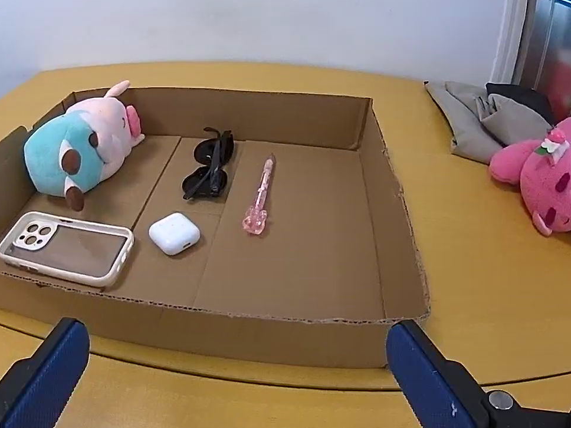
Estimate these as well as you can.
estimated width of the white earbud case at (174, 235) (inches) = 1.7
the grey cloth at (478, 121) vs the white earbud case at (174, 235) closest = white earbud case
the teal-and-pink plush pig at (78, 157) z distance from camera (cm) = 36.2
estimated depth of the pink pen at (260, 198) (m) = 0.416
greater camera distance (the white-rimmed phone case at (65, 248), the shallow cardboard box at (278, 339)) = white-rimmed phone case
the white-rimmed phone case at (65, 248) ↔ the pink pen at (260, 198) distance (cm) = 22.6
